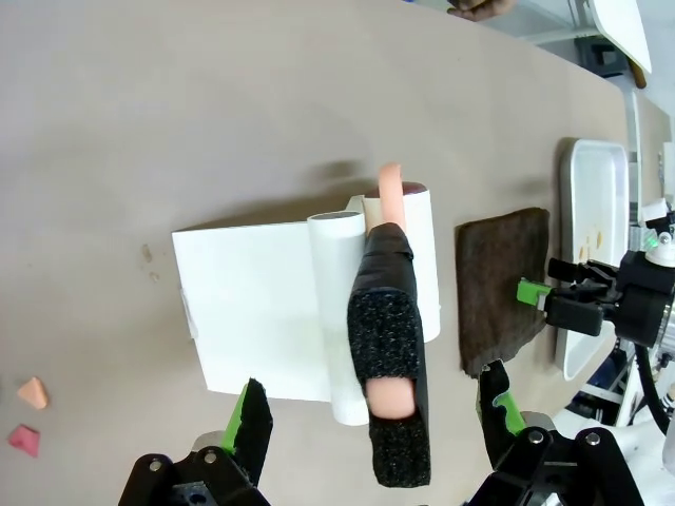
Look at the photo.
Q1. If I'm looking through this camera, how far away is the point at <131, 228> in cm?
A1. In this image, the depth of the point at <131, 228> is roughly 19.1 cm.

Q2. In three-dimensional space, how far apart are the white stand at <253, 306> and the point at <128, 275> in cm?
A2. The distance from the white stand at <253, 306> to the point at <128, 275> is 7.5 cm.

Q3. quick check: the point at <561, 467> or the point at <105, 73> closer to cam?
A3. Looking at the point at <561, 467> and the point at <105, 73>, what sits nearer the lens is the point at <561, 467>.

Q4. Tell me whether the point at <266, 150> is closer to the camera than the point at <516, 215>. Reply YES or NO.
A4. YES

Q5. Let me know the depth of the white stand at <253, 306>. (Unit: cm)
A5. The distance from the camera to the white stand at <253, 306> comes out to 20.0 cm.

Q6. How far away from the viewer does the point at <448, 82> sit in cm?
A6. The point at <448, 82> has a depth from the camera of 30.5 cm.

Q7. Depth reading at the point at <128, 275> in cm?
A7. The camera sees the point at <128, 275> at a depth of 19.3 cm.

